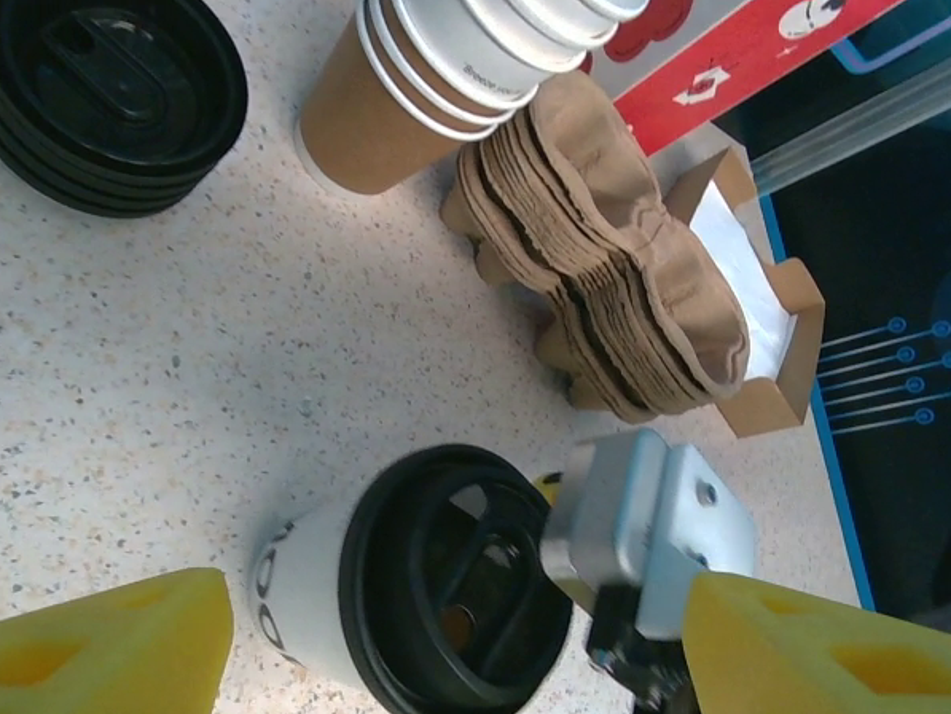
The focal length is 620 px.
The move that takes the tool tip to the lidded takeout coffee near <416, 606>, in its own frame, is 11 mm to the left, 58 mm down and 52 mm forward.
